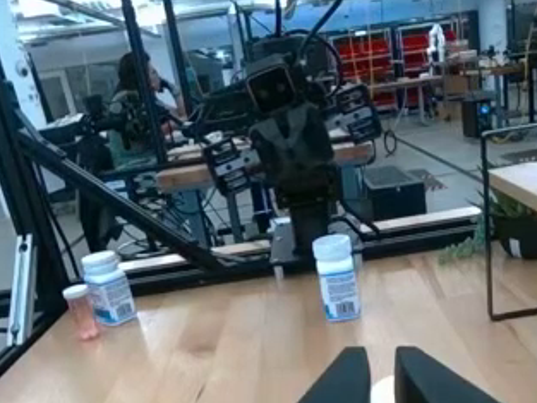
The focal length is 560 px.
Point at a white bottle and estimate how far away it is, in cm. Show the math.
Location: (333, 244)
Opposite edges: (330, 234), (343, 319)
Size in the image = sqrt((343 - 330)**2 + (319 - 234)**2) = 86 px
Physical size ~ 8.9 cm
Distance from the camera = focal length * physical size / size in the image = 560 * 8.9 / 86 = 58.0 cm
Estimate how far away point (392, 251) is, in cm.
74.1
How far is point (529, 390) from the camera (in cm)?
40.7
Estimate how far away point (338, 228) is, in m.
0.790
